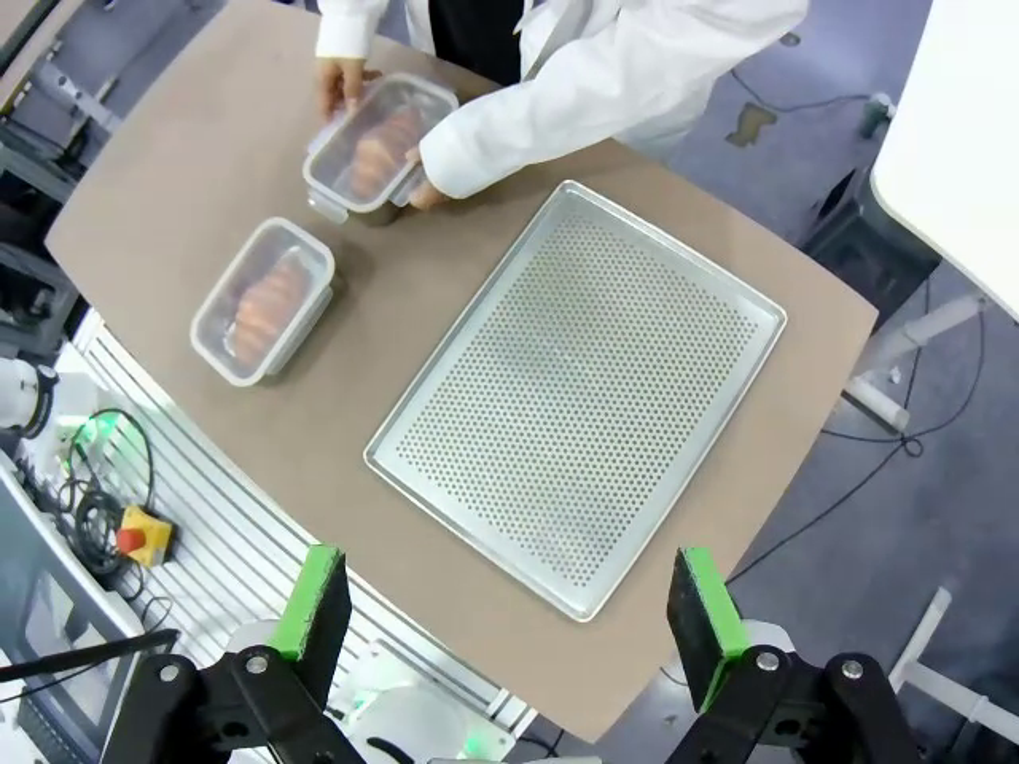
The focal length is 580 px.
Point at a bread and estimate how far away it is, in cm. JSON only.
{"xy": [271, 303], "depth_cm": 65.8}
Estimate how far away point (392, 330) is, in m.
0.661
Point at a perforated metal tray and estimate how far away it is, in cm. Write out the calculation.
Location: (553, 428)
Opposite edges: (471, 545), (682, 244)
Apparent size = √((682 − 471)² + (545 − 244)²) = 368 px
True size ≈ 41.0 cm
Distance from the camera = focal length × true size ÷ apparent size = 580 × 41.0 ÷ 368 = 64.6 cm
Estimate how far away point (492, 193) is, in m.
0.675
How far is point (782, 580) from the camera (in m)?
1.365
